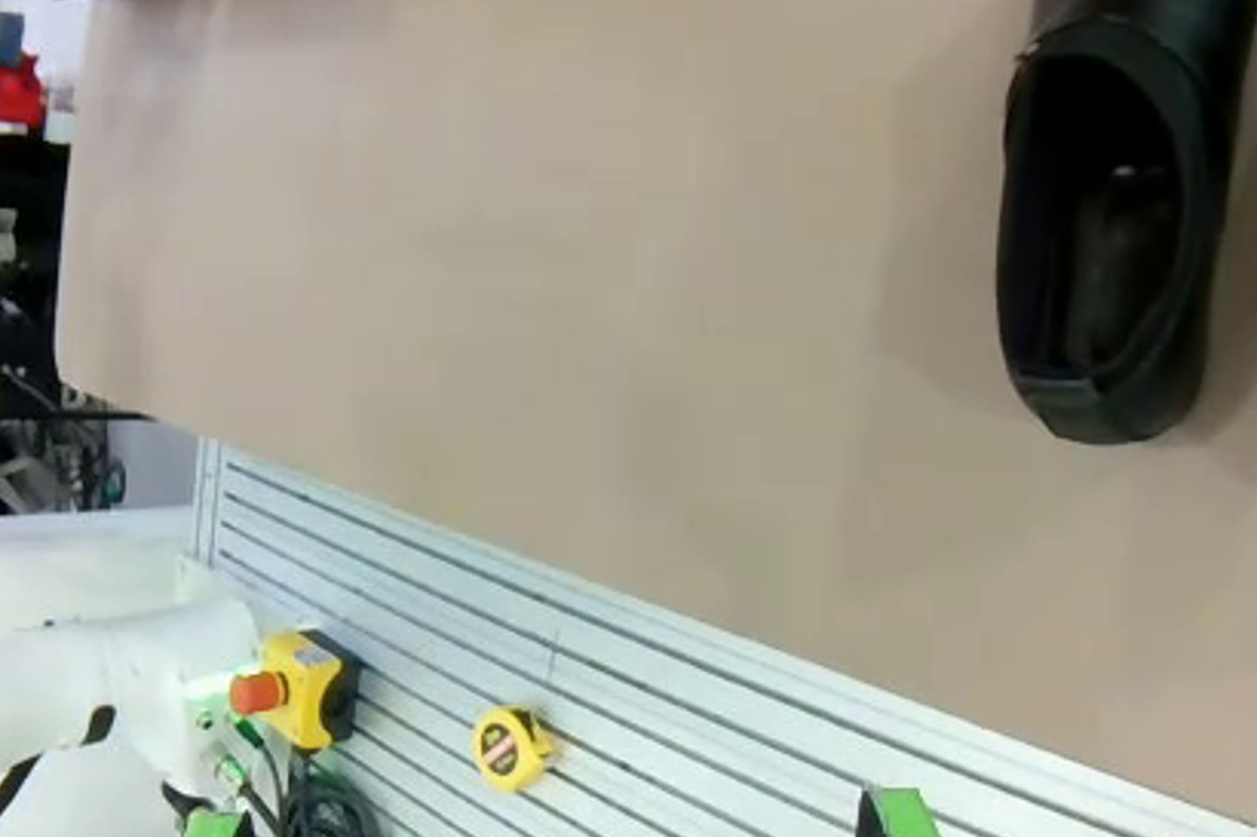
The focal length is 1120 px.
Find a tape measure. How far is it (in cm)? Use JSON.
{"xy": [510, 737], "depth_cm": 80.0}
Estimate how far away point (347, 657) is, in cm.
95.7
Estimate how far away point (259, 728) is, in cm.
99.9
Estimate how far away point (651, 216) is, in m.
0.53
